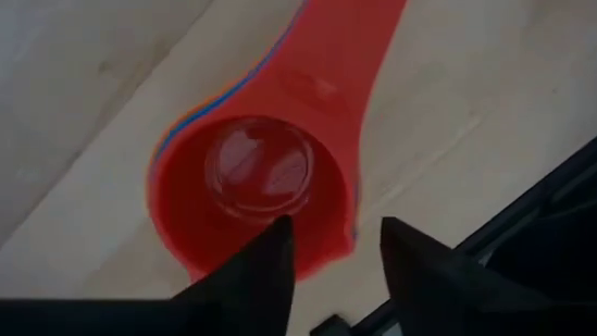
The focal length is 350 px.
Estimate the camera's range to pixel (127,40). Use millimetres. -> 164 mm
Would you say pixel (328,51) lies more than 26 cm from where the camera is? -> no
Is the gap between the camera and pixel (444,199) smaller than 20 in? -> yes
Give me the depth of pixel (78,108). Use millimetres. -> 174 mm
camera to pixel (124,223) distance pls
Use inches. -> 7.9 in
